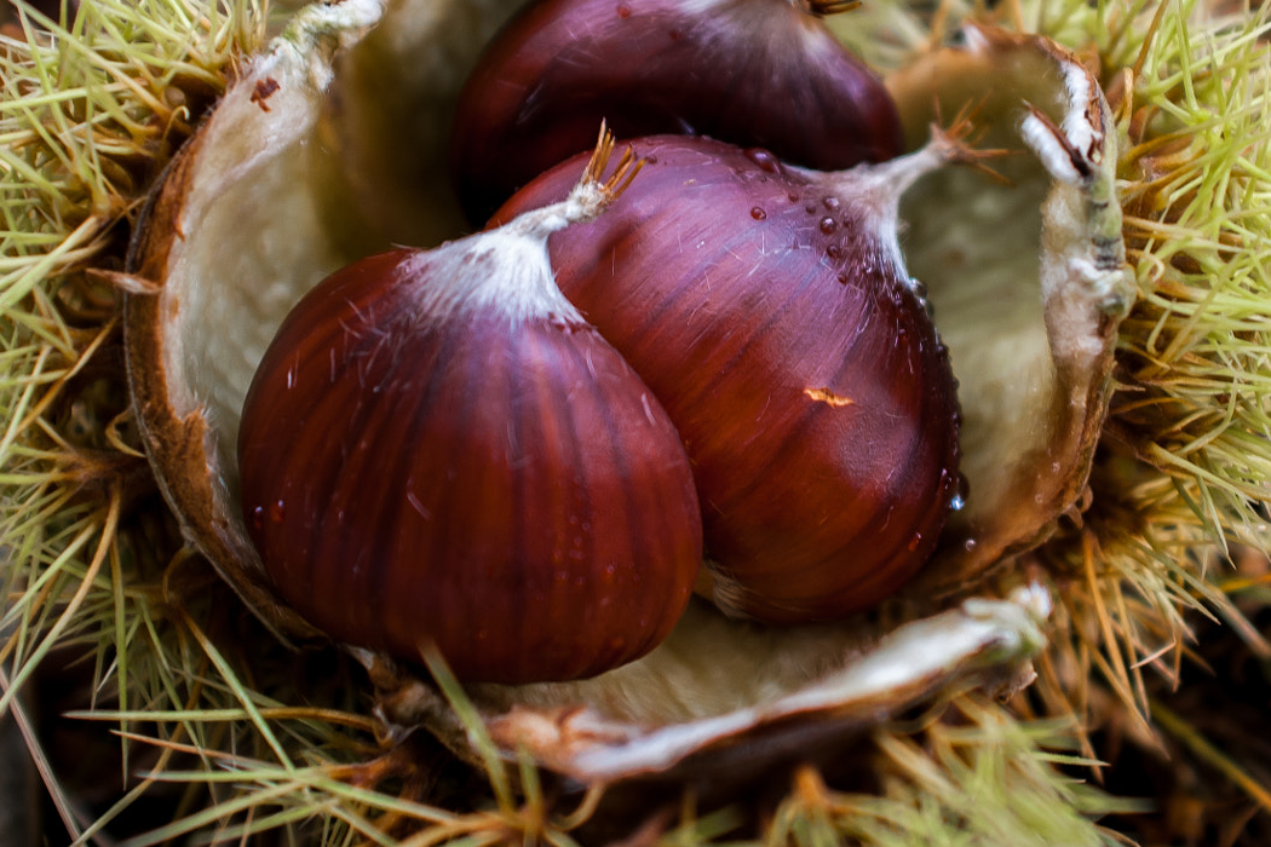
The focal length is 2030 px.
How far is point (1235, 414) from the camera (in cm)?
13.8
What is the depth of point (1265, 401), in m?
0.139
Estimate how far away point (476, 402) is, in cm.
12.4
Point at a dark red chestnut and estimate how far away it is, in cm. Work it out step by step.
Pixel: (467, 466)
Edge pixels: (318, 287), (637, 654)
Size in pixels = sqrt((637 - 318)^2 + (654 - 287)^2) = 486 px
True size ≈ 3.0 cm
Distance from the camera = focal length * true size / size in pixels = 2030 * 3.0 / 486 = 12.5 cm
